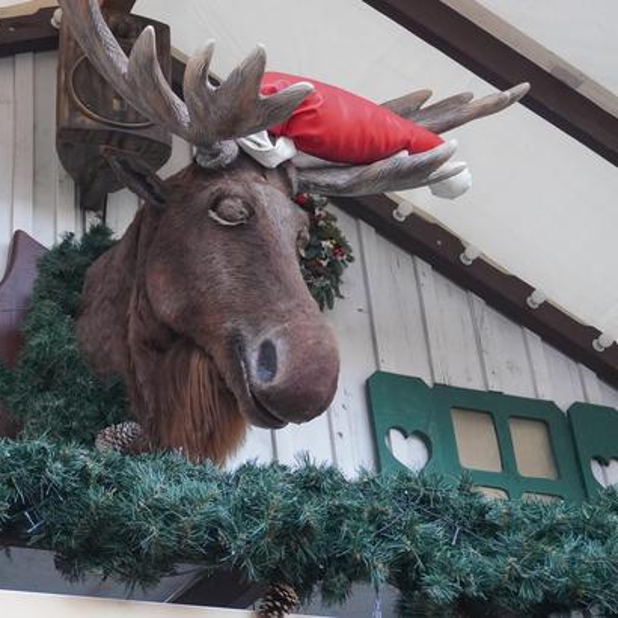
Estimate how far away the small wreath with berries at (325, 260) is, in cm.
361.3
